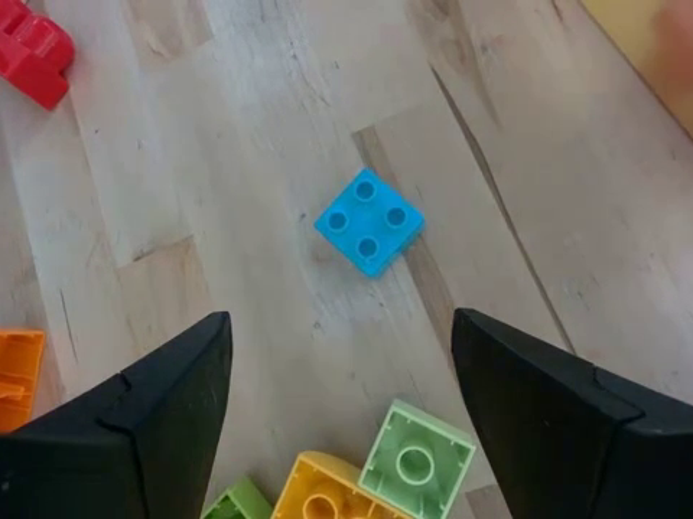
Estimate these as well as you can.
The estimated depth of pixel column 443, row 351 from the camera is 195 mm.
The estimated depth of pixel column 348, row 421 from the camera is 197 mm.
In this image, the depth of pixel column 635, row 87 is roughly 196 mm.
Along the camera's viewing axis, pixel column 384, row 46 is 217 mm out.
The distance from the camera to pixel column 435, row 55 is 212 mm.
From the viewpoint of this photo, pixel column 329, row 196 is 212 mm away.
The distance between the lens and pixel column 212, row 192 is 223 mm.
